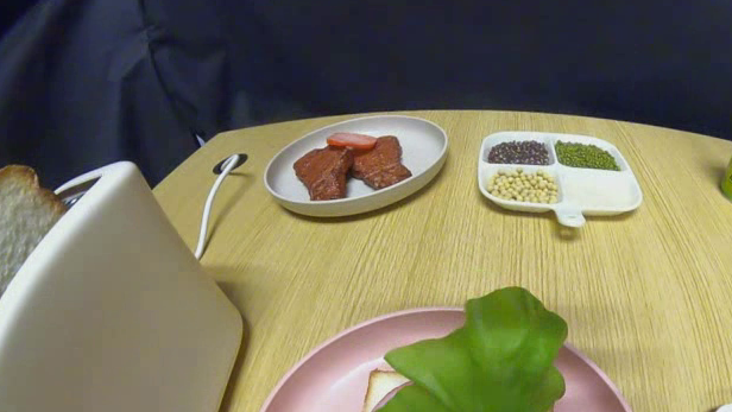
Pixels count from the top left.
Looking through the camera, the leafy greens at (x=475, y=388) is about 136 millimeters away.
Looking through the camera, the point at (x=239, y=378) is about 240 millimeters away.
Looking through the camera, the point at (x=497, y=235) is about 313 millimeters away.
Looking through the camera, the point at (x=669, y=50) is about 440 millimeters away.
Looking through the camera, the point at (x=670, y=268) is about 239 millimeters away.
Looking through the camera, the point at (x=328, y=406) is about 192 millimeters away.
